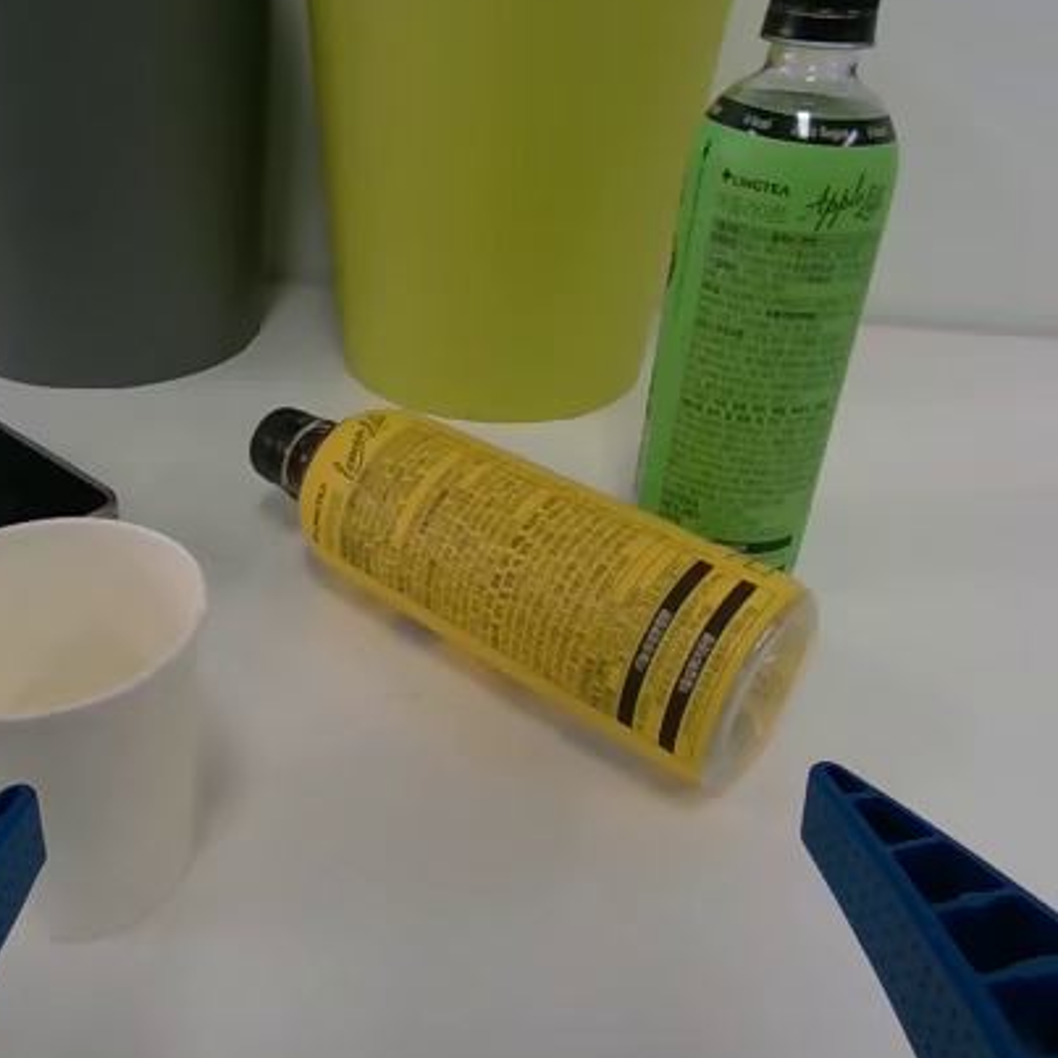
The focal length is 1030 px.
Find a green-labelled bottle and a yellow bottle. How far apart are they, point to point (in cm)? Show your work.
Green-labelled bottle: at (783, 203), depth ≈ 29.6 cm
Yellow bottle: at (691, 657), depth ≈ 26.6 cm
Difference in the image plane ≈ 13.1 cm
Depth difference = 29.6 − 26.6 = 3.0 cm
Total distance = √(difference in the image plane² + depth difference²) = √(13.1² + 3.0²) = 13.4 cm
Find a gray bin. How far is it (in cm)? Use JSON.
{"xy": [74, 98], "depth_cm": 42.5}
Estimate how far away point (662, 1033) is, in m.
0.23
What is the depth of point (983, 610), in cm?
37.4
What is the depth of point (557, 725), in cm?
31.6
